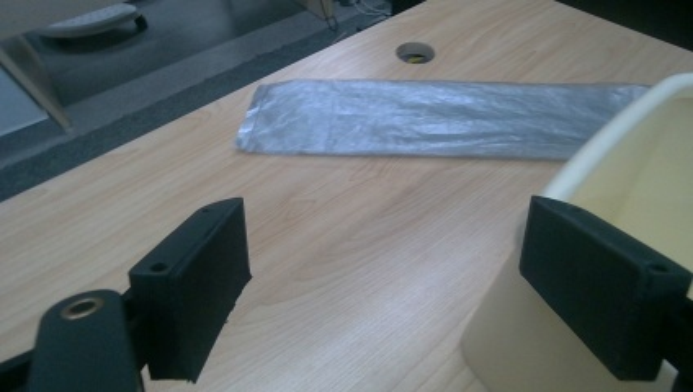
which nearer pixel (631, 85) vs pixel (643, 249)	pixel (643, 249)
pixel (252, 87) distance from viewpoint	415 mm
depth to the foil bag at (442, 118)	360 mm
